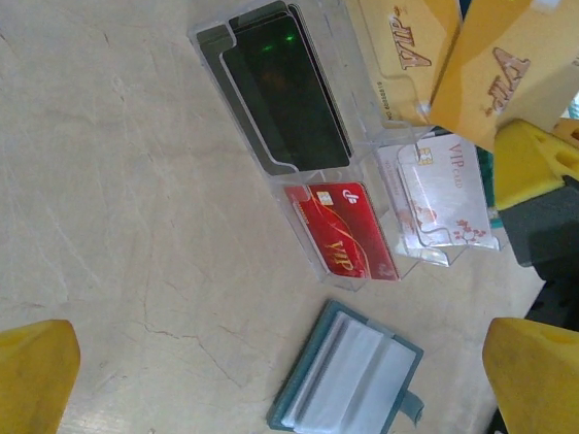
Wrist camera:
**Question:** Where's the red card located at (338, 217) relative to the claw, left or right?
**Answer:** right

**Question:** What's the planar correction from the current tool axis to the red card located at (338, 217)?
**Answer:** 3.9 centimeters right; 5.7 centimeters down

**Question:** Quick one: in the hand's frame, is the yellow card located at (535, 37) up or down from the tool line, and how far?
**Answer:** 5.6 centimeters up

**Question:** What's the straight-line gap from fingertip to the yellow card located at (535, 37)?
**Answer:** 16.0 centimeters

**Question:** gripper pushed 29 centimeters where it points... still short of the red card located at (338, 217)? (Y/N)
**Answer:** N

